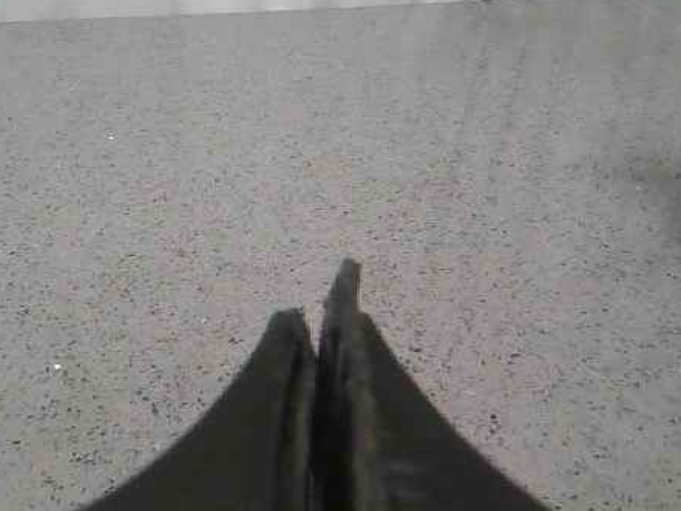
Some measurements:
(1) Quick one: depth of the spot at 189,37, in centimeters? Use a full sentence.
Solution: The spot at 189,37 sits 73.0 cm from the camera.
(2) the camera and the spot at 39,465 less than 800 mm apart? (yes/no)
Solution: yes
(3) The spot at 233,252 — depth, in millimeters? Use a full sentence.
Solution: Looking through the camera, the spot at 233,252 is about 439 mm away.
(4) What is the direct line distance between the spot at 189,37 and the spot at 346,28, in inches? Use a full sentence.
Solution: The real-world distance between the spot at 189,37 and the spot at 346,28 is approximately 6.2 in.
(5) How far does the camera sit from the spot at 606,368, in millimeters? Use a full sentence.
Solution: In camera coordinates, the spot at 606,368 has a depth of 365 mm.
